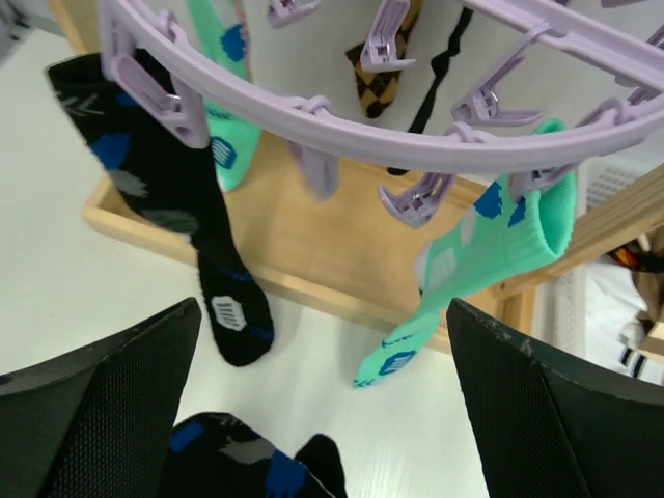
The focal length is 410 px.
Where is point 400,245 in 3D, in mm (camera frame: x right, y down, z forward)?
(98, -10, 577)

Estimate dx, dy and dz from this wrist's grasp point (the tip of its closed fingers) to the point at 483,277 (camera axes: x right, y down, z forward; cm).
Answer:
(9.4, -0.5, 9.2)

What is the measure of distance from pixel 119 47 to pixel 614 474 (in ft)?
0.730

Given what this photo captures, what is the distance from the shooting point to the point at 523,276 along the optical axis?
50.5 cm

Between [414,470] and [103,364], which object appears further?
[414,470]

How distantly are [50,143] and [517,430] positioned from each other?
0.678m

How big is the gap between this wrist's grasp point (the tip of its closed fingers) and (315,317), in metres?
0.382

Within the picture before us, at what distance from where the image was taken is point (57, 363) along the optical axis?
87 mm

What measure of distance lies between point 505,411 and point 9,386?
4.21 inches

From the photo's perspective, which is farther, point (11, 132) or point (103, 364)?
point (11, 132)

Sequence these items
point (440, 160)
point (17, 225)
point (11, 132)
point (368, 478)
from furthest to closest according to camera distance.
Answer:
point (11, 132) > point (17, 225) > point (368, 478) > point (440, 160)

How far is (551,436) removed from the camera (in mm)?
81

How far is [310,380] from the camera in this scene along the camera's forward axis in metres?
0.495

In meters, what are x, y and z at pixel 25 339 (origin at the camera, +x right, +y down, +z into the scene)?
(-0.358, 0.102, 0.470)

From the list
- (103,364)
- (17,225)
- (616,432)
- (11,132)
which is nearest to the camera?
(616,432)

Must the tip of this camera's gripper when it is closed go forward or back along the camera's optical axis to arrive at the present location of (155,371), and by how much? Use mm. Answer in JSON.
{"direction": "back", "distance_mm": 38}

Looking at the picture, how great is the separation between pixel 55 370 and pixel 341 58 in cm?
56.5

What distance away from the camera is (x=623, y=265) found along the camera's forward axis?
0.568m

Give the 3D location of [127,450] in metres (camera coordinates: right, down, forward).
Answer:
(-0.049, 0.047, 0.096)

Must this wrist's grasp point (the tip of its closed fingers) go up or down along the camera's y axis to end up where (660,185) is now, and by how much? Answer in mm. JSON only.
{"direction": "up", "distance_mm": 75}

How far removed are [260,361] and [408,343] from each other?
191mm

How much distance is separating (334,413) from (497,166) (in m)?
0.411

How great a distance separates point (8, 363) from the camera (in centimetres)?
45.8

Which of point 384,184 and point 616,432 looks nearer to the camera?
point 616,432

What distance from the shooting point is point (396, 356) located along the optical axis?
0.421 m

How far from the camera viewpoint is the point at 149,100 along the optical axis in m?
0.187

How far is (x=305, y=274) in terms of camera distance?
54.2cm
